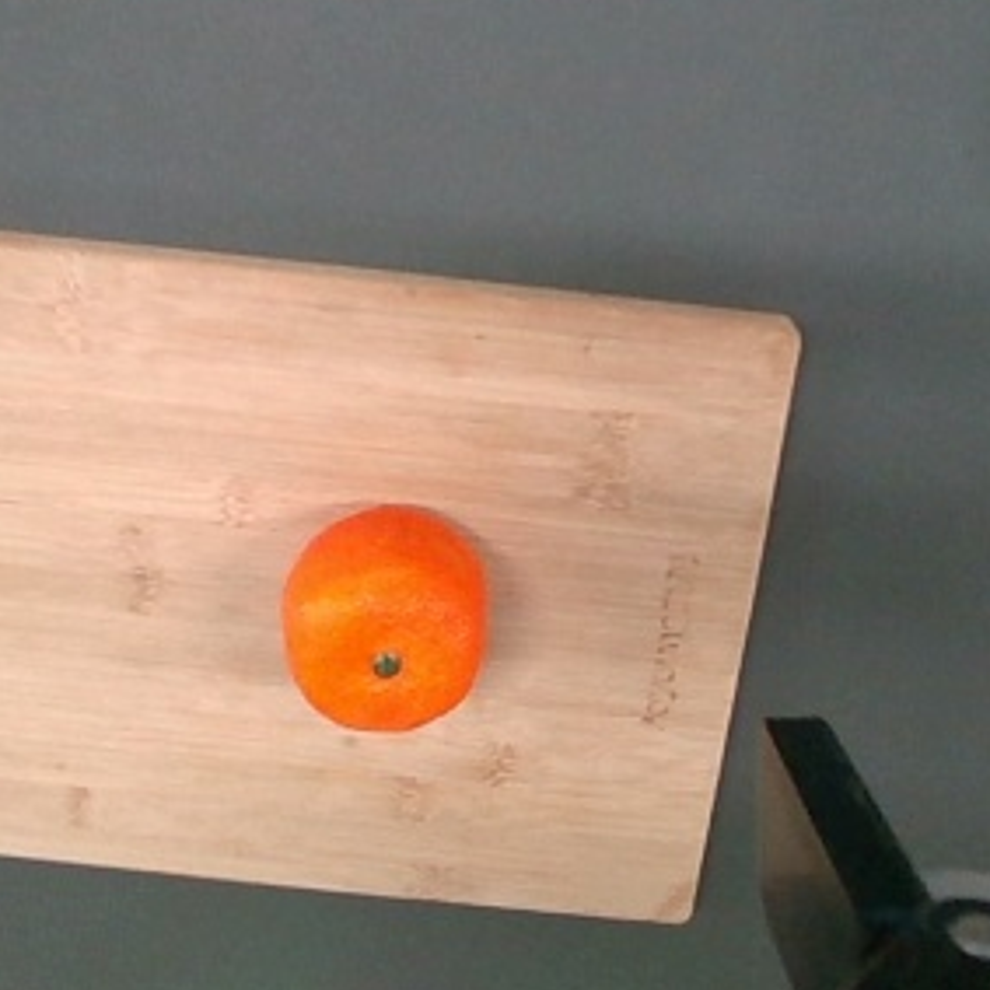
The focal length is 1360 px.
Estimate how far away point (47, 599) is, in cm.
47.8
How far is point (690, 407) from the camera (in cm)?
45.0
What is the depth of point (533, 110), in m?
0.437
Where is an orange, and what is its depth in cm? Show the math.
Location: (386, 599)
Edge pixels: (383, 505), (383, 729)
Apparent span = 729 - 505 = 224 px
True span ~ 7.1 cm
Depth = focal length * true span / apparent span = 1360 * 7.1 / 224 = 43.1 cm
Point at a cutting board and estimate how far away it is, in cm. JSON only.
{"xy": [82, 449], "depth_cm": 46.1}
